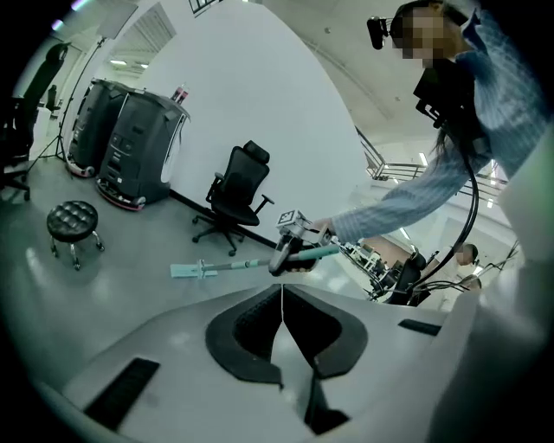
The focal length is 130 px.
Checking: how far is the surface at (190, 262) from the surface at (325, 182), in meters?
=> approx. 1.89 metres
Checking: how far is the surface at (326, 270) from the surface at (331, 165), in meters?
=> approx. 2.03 metres
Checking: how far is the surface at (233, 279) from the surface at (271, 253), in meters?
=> approx. 0.87 metres
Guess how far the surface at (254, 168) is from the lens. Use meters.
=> approx. 1.48 metres
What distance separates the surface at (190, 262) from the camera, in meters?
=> approx. 0.90 metres
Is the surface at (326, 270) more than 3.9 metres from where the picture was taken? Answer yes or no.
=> no
